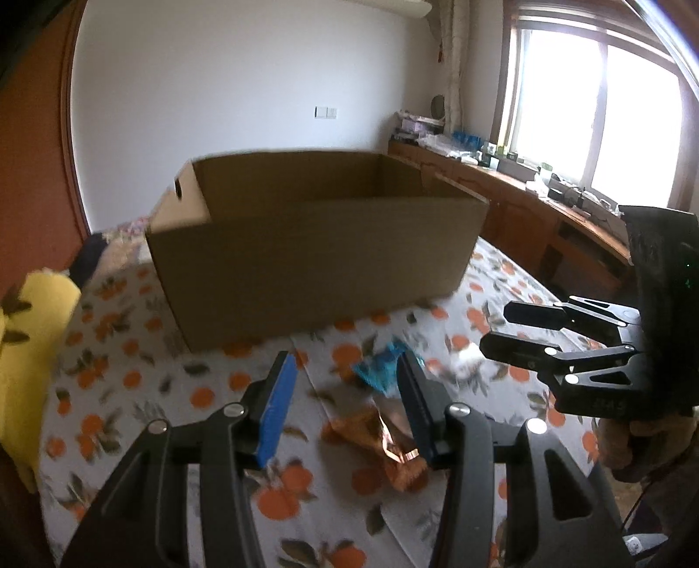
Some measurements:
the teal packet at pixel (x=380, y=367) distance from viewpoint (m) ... 0.205
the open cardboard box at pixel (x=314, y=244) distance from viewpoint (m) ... 0.187
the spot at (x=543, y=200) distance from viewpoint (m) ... 1.046
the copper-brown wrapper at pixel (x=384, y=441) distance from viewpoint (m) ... 0.154
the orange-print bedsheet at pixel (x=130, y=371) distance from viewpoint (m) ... 0.176
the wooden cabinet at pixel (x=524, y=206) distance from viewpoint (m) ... 1.144
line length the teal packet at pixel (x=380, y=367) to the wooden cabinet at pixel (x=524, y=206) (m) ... 1.402
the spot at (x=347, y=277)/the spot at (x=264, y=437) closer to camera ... spot at (x=264, y=437)
